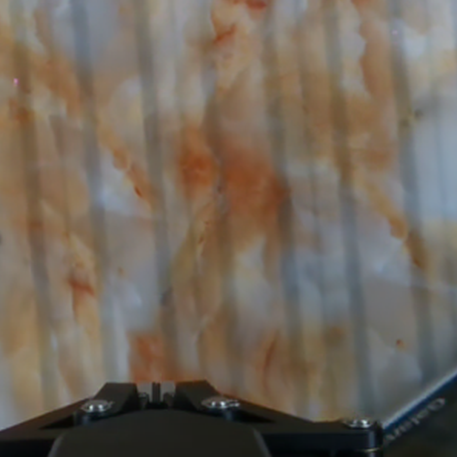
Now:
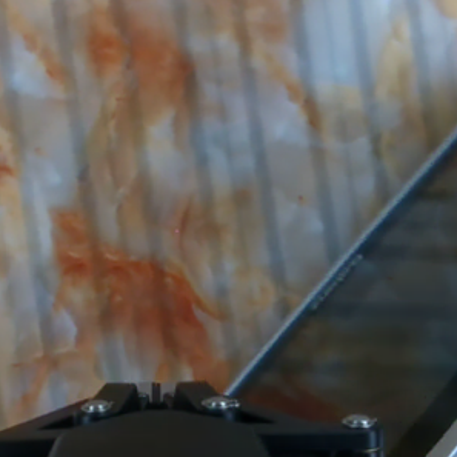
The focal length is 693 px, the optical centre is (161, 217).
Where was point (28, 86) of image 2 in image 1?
[115, 204]
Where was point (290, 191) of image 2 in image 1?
[384, 332]
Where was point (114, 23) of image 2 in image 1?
[207, 143]
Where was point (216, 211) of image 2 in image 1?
[302, 347]
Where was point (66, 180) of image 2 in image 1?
[147, 304]
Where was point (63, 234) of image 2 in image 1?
[141, 360]
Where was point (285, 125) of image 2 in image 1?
[386, 261]
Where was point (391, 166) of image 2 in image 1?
out of view
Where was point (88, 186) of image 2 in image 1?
[169, 312]
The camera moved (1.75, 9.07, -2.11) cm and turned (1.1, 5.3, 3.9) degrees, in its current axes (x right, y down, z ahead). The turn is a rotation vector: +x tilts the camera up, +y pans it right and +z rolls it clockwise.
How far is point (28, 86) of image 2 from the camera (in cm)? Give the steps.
Same point in image 1: (115, 204)
Lens distortion: small
With the camera's turn undone = (115, 204) rotated by (-1.1, -5.3, -3.9) degrees = (50, 223)
Disparity in y = 223 - 86 = 137 px
Pixels from centre = 223 - 217 = 6 px
Depth = (focal length × move down - pixels from centre × move ahead) / disparity = (693 × 9.07 - 6 × (-2.11)) / 137 = (6285.51 - (-12.66)) / 137 = 6298.17 / 137 = 46.0 cm
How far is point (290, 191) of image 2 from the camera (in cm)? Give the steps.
Same point in image 1: (384, 332)
Lens distortion: small
With the camera's turn undone = (384, 332) rotated by (-1.1, -5.3, -3.9) degrees = (323, 330)
Disparity in y = 330 - 191 = 139 px
Pixels from centre = 330 - 217 = 113 px
Depth = (focal length × move down - pixels from centre × move ahead) / disparity = (693 × 9.07 - 113 × (-2.11)) / 139 = (6285.51 - (-238.43)) / 139 = 6523.94 / 139 = 46.9 cm
